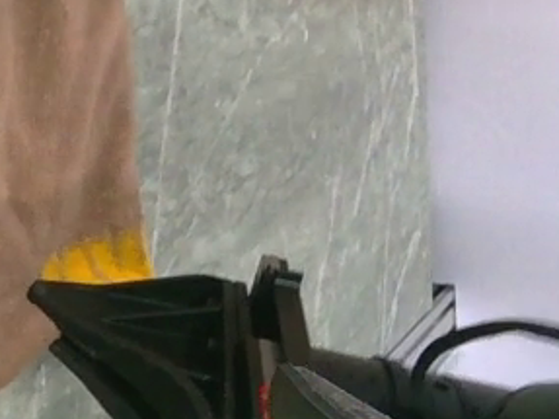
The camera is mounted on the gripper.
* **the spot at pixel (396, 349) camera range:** 792 mm
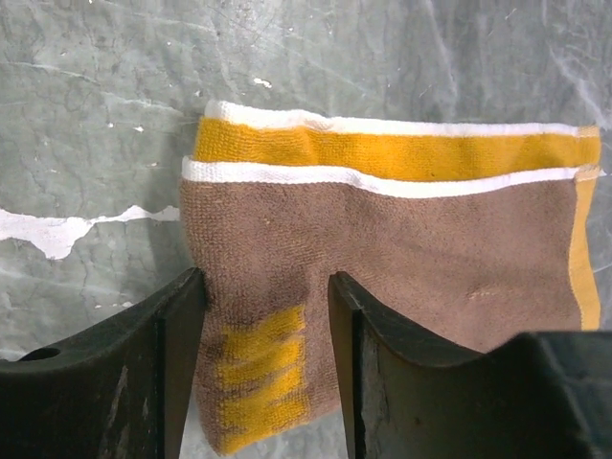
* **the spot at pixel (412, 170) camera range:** 186 mm
